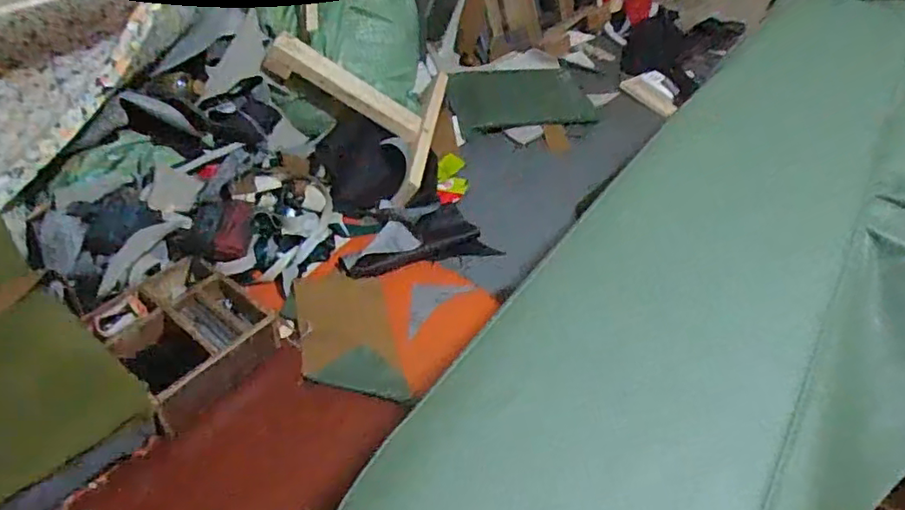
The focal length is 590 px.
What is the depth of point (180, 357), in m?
0.915
